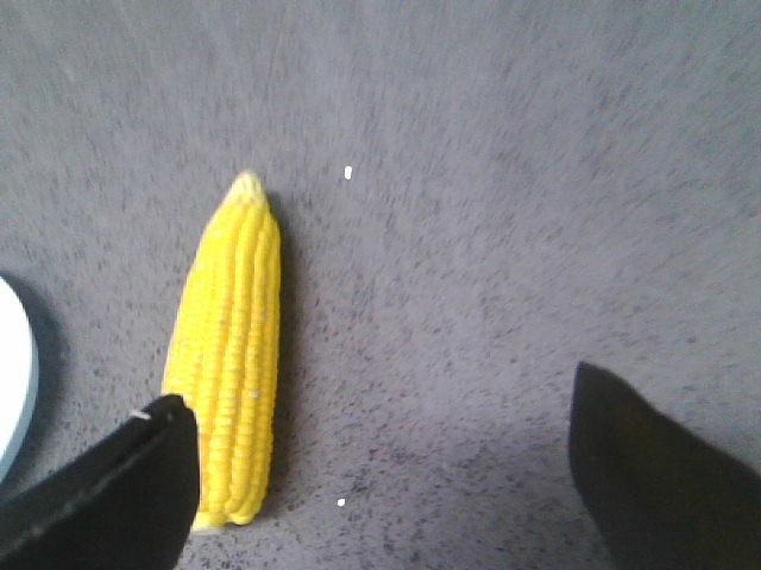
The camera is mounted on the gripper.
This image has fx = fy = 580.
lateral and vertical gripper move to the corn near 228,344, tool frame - Left 6.8 cm, down 4.9 cm.
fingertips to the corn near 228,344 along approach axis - 12.9 cm.
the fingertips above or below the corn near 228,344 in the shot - Below.
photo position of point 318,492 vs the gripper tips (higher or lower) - Lower.
